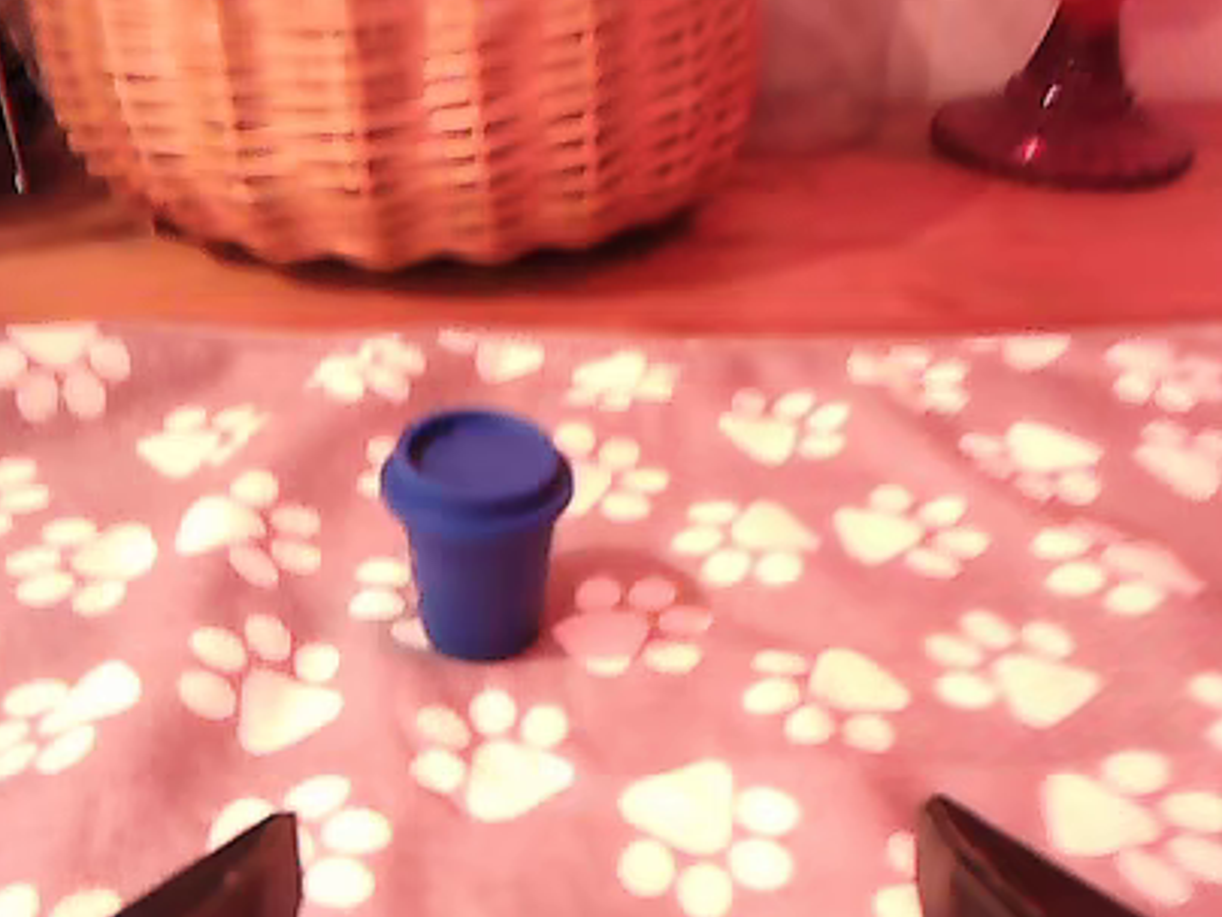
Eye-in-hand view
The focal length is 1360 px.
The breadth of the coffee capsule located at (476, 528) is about 3.0 centimetres.
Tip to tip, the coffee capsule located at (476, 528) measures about 4.9 centimetres.
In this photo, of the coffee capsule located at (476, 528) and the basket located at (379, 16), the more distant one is the basket.
